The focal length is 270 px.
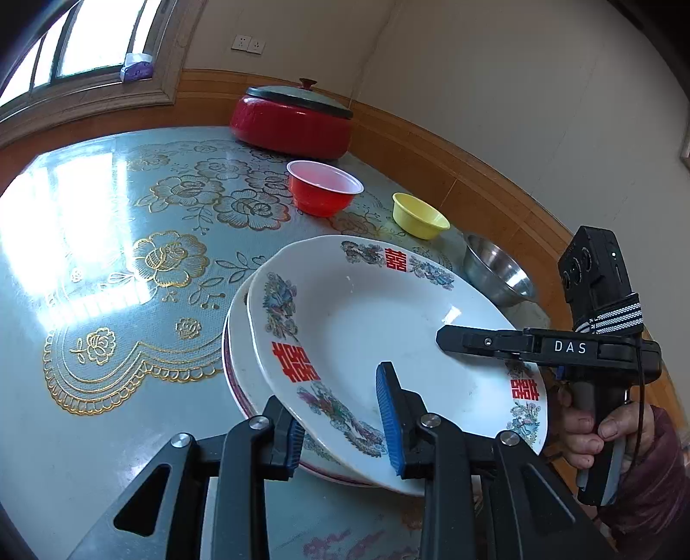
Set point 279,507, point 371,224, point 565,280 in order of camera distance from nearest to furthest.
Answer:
point 279,507
point 565,280
point 371,224

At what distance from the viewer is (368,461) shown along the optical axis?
0.251ft

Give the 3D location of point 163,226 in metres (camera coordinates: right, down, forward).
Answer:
(-0.207, -0.085, 0.247)

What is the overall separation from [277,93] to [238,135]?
139mm

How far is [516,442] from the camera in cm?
6.1

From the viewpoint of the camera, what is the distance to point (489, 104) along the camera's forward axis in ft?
2.889

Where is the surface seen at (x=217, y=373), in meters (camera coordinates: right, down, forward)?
(-0.090, 0.052, 0.170)

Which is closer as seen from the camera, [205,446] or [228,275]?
[205,446]

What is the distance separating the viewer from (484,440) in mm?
71

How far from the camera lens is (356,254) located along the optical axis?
206mm

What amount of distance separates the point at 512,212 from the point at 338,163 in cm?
89.0

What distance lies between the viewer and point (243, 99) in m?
0.475

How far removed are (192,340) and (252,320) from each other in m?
0.105

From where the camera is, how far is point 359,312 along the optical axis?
0.608ft

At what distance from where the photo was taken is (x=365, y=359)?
0.526 ft

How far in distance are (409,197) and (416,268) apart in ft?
1.049

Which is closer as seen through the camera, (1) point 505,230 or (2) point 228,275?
(2) point 228,275
